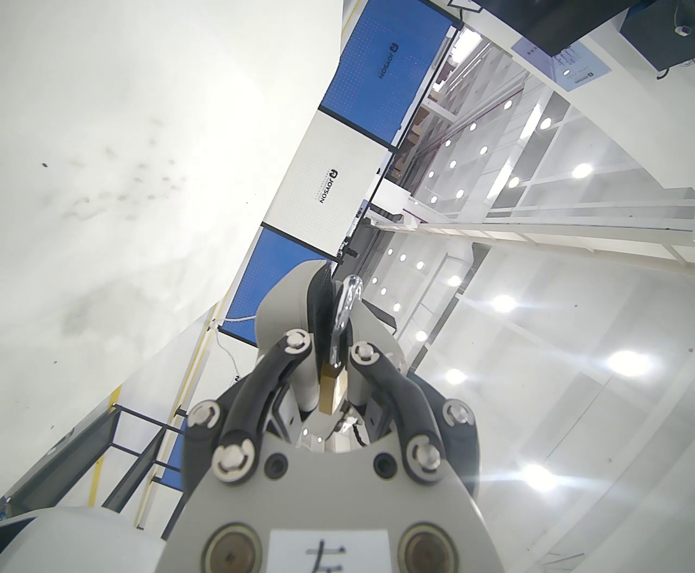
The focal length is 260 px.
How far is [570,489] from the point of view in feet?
10.840

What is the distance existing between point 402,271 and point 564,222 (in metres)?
3.864

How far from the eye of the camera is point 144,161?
0.167 m

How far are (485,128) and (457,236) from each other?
2.694 metres

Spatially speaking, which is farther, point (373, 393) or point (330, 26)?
point (330, 26)

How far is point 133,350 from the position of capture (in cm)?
30.7

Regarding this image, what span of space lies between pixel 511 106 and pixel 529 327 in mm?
4797

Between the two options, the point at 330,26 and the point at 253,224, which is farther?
the point at 253,224

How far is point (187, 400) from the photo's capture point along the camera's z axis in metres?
3.772

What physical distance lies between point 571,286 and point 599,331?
799 millimetres

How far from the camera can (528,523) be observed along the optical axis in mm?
3561

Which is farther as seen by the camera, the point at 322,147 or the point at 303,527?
the point at 322,147

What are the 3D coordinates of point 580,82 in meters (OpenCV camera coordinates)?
(2.385, -2.006, 2.270)

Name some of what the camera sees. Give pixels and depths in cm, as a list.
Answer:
- silver shackle (347,304): 11.6 cm
- lock (332,387): 11.9 cm

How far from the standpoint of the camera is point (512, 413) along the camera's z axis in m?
4.182

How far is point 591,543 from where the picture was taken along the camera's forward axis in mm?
3006

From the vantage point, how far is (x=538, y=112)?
4.692 metres

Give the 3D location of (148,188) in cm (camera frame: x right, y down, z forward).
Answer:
(-13.9, -7.2, 18.4)
